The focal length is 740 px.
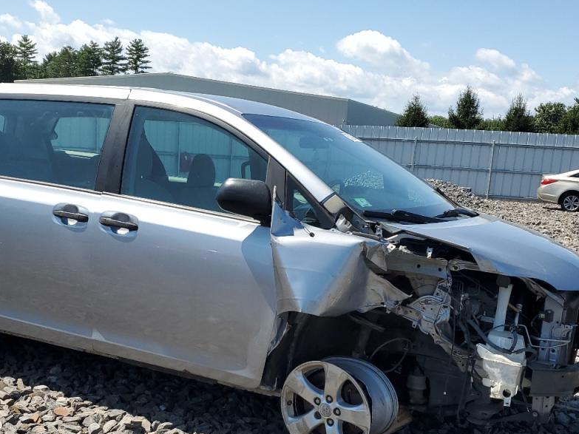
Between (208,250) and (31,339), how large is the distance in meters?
1.99

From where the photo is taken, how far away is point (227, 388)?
489 cm

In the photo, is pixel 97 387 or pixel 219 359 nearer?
pixel 219 359

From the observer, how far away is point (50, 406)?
444cm

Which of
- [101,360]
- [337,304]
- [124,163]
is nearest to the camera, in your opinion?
[337,304]

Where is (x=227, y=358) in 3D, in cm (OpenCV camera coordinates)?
(-34, 77, 401)

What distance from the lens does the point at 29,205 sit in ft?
14.9

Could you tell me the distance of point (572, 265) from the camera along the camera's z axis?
3987 mm

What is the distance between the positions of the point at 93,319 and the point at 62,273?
0.34 meters

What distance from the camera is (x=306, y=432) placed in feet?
12.9

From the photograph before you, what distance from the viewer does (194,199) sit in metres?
4.23

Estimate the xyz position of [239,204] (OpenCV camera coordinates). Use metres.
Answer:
(-0.26, -0.06, 3.82)

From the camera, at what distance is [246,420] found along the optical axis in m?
4.41

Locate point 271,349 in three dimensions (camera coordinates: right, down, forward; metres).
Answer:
(-0.10, 0.70, 3.90)

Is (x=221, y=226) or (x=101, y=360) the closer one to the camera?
(x=221, y=226)

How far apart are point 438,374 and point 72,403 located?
2.24 meters

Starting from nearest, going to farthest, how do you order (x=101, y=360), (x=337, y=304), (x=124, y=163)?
1. (x=337, y=304)
2. (x=124, y=163)
3. (x=101, y=360)

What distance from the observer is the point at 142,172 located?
14.5ft

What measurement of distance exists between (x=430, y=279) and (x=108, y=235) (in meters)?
1.84

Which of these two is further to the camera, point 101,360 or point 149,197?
point 101,360

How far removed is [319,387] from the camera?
13.0ft

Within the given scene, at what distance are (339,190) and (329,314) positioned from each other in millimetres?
735

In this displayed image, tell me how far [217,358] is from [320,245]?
913 mm
